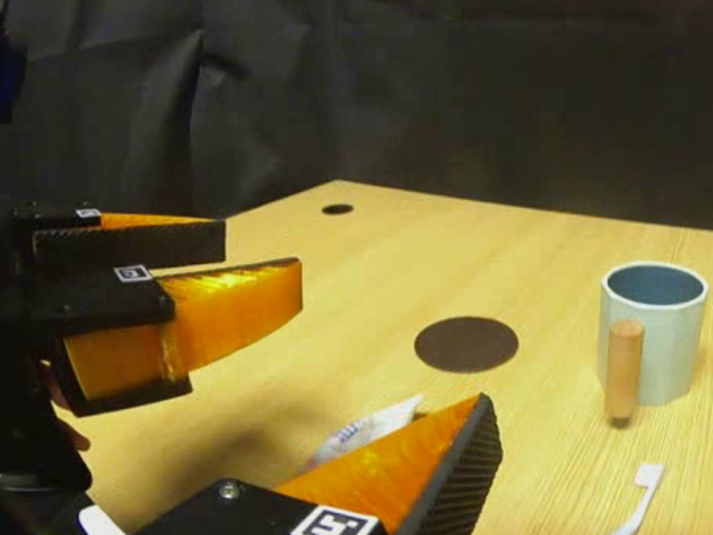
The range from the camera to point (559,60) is 54 centimetres.
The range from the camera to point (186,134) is 77 centimetres.
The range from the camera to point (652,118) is 50 centimetres.
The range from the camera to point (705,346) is 32 centimetres.
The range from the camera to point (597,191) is 61 centimetres.
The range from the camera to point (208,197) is 80 centimetres.
